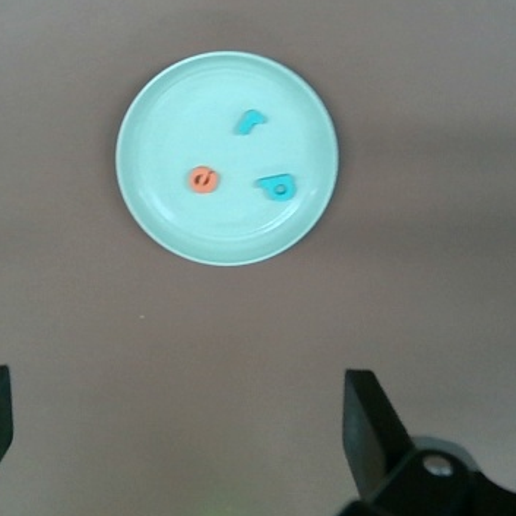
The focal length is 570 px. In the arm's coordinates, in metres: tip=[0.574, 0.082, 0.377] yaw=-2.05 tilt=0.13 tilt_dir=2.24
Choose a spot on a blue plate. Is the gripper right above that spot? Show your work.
Blue plate: pixel (227, 138)
Spot straight below the gripper: (226, 145)
Gap right in the image ≈ 0.001 m
Gap up in the image ≈ 0.006 m
Image right, in the arm's axes = (cos(yaw), sin(yaw)) = (cos(-2.05), sin(-2.05)) = (-0.461, -0.887)
Image up, in the arm's axes = (-sin(yaw), cos(yaw)) = (0.887, -0.461)
Move = gap right × image right + gap up × image up = 0.001 × (-0.461, -0.887) + 0.006 × (0.887, -0.461) = (0.005, -0.004) m
Goal = tip + move = (0.574, 0.082) + (0.005, -0.004) = (0.579, 0.078) m
Length of the move = √(0.005² + (-0.004)²) = 0.006 m
Lined up (within 0.02 m)? 0.006 < 0.02, so yes
